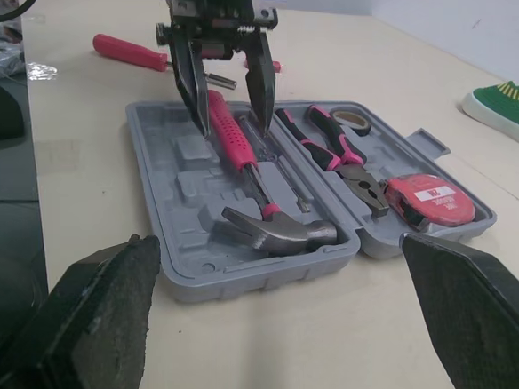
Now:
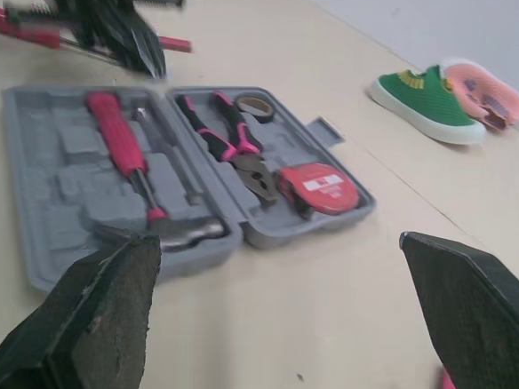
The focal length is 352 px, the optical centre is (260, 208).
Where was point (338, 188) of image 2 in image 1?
[452, 200]
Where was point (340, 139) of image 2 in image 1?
[446, 151]
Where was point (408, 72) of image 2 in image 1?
[510, 83]
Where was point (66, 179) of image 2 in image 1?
[185, 182]
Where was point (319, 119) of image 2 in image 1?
[420, 131]
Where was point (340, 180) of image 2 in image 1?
[453, 192]
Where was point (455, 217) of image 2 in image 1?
out of view
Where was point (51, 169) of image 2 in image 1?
[171, 174]
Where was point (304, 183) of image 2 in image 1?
[415, 193]
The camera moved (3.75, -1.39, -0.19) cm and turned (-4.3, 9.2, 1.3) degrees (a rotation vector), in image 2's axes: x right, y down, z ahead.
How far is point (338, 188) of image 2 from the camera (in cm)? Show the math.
Same point in image 1: (452, 200)
Lens distortion: small
Without the rotation = (452, 200) rotated by (4.3, -9.2, -1.3) degrees = (384, 171)
Disparity in x = 384 - 338 = 46 px
Pixels from centre = 384 - 260 = 124 px
Depth = (focal length * move right - pixels from centre * move ahead) / disparity = (352 * 3.75 - 124 * (-0.19)) / 46 = (1320 - (-23.56)) / 46 = 1343.56 / 46 = 29.2 cm
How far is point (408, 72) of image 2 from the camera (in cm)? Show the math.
Same point in image 1: (510, 83)
Lens distortion: small
Without the rotation = (510, 83) rotated by (4.3, -9.2, -1.3) degrees = (436, 61)
Disparity in x = 436 - 408 = 28 px
Pixels from centre = 436 - 260 = 176 px
Depth = (focal length * move right - pixels from centre * move ahead) / disparity = (352 * 3.75 - 176 * (-0.19)) / 28 = (1320 - (-33.44)) / 28 = 1353.44 / 28 = 48.3 cm
